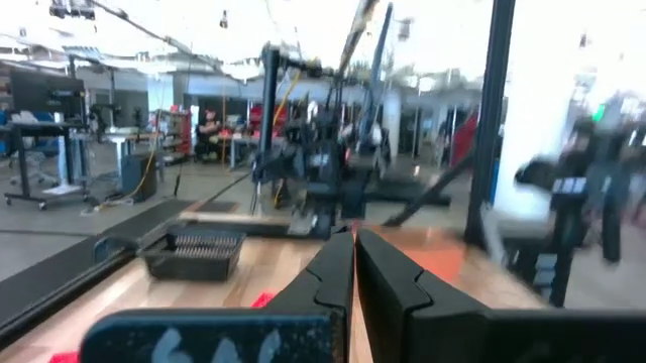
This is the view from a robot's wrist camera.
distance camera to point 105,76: 3921 mm
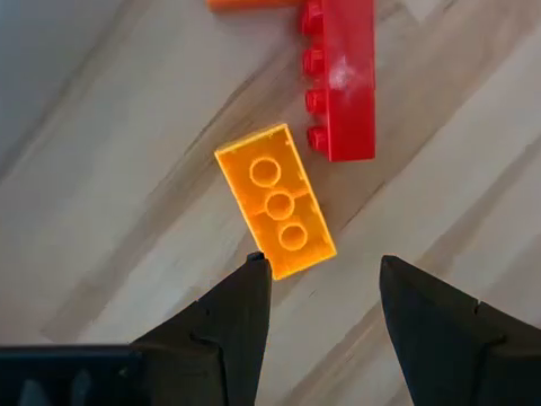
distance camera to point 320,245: 161 mm
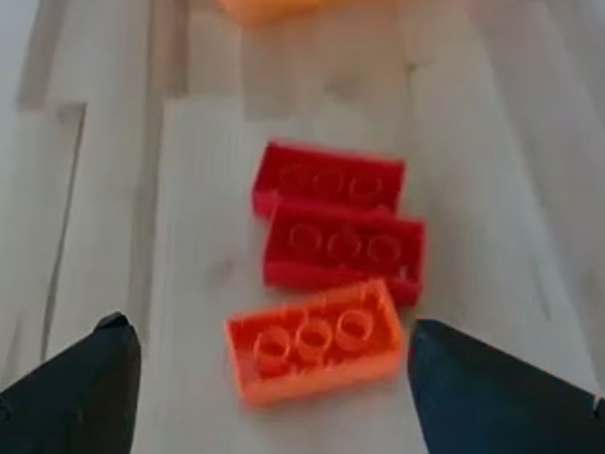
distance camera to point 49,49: 362 mm
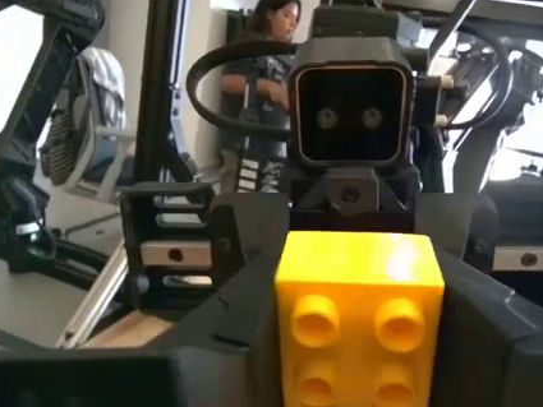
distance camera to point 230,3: 3520 mm
